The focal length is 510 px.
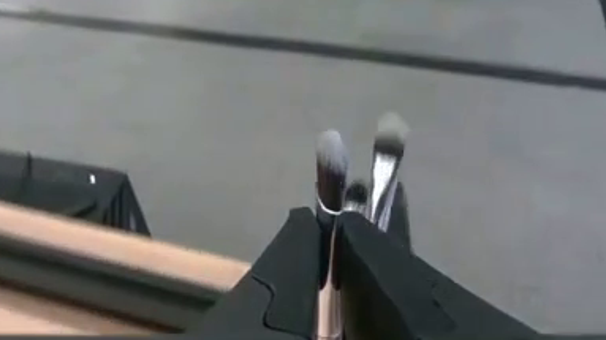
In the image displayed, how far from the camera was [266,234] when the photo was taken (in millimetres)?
1299

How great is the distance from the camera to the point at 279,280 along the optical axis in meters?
0.074

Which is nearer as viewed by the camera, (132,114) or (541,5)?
(132,114)

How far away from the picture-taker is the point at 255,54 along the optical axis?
5.904ft

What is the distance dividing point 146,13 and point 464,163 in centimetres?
135.7

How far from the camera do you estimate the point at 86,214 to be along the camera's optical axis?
0.718 m

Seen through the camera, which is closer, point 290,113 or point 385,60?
point 290,113

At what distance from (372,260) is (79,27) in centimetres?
214.0

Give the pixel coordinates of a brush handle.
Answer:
[326,266]

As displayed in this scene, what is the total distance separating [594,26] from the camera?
6.108 ft

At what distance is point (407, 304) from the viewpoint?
0.068 meters

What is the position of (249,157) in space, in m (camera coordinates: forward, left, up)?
(1.472, 0.156, 0.038)

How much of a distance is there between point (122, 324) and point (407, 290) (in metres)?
0.198

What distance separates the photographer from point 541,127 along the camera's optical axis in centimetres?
152.9

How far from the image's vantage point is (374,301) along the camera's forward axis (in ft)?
0.253

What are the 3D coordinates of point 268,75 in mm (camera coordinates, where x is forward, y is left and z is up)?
(1722, 119, 322)

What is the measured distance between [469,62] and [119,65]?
120.9 cm

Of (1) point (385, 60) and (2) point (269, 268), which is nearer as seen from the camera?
(2) point (269, 268)
